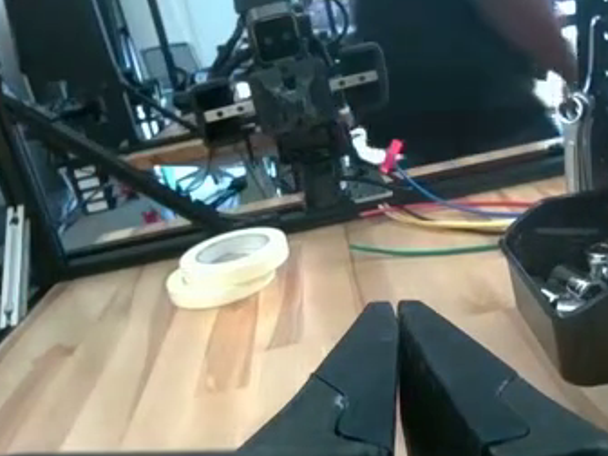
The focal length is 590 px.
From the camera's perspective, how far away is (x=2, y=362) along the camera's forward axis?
0.59 metres

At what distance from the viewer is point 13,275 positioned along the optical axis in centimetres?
70.7

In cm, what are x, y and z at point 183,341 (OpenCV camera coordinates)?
(-10.7, 10.2, 54.9)

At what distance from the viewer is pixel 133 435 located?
1.411 feet

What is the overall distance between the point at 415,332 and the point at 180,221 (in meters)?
0.80

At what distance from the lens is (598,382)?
25.1cm

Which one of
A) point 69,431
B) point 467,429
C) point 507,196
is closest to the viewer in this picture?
point 467,429

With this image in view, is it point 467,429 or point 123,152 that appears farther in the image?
point 123,152

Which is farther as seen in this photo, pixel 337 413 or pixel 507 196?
pixel 507 196

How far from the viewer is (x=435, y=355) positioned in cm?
8.1

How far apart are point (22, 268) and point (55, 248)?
5.1 cm

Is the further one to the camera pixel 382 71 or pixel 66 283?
pixel 66 283

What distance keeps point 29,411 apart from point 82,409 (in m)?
0.05

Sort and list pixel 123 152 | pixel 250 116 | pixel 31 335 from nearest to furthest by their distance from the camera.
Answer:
pixel 250 116 → pixel 31 335 → pixel 123 152

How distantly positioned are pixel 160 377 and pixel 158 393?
2.5 cm

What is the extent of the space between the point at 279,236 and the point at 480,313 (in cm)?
24.8

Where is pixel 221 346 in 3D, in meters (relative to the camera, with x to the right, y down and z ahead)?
(-0.070, 0.103, 0.525)

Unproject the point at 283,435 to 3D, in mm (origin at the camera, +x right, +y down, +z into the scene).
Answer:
(-2, 22, 62)

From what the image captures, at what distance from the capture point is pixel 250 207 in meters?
0.85

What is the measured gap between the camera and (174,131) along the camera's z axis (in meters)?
2.23

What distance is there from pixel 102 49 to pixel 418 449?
92.01 inches

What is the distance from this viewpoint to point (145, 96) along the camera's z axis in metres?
2.24

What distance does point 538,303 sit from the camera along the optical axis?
258mm
